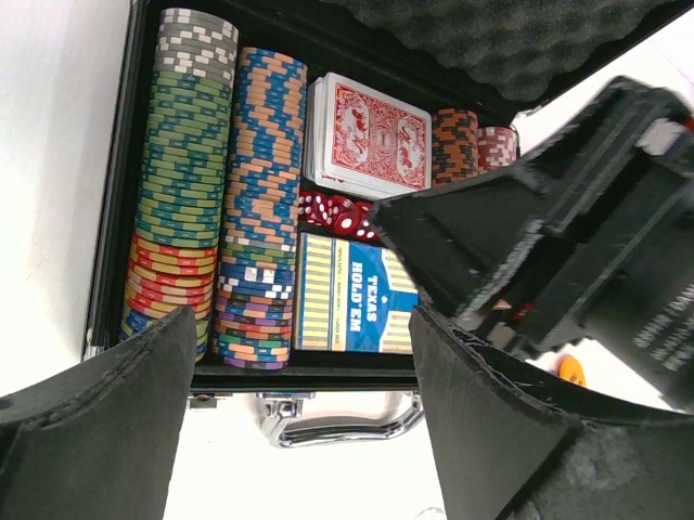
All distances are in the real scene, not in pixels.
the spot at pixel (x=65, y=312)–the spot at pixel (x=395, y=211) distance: 16.1 cm
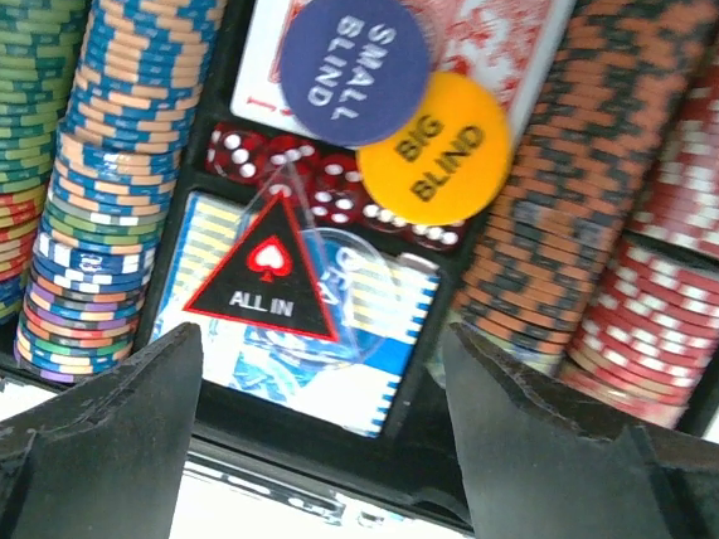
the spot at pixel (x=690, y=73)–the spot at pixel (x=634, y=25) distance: 2.5 cm
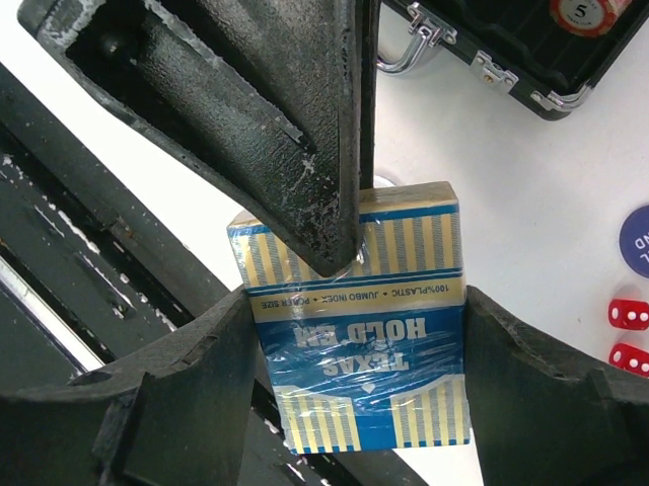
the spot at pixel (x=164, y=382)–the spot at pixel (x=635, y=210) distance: 29.0 cm
